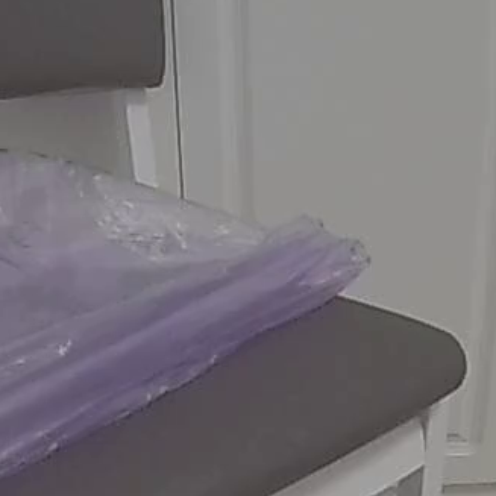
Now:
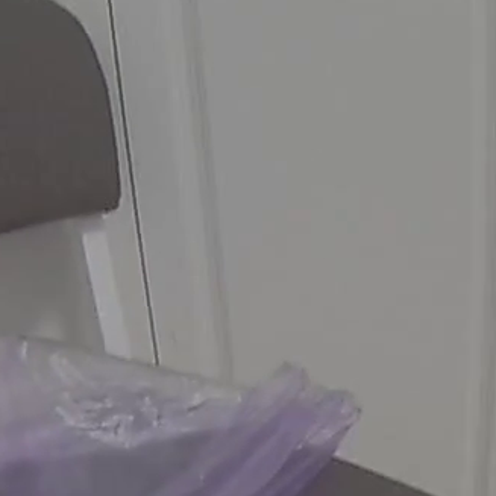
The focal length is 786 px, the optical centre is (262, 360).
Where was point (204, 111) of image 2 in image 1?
[244, 6]
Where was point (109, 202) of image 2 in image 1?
[154, 79]
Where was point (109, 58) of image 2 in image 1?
out of view
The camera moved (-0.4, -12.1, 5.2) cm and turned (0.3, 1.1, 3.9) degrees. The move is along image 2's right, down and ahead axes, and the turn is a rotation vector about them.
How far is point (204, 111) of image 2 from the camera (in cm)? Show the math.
Same point in image 1: (244, 6)
Lens distortion: too large to triangulate
Depth ≈ 68.7 cm
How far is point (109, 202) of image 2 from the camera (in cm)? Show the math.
Same point in image 1: (154, 79)
Lens distortion: too large to triangulate
Depth ≈ 66.7 cm
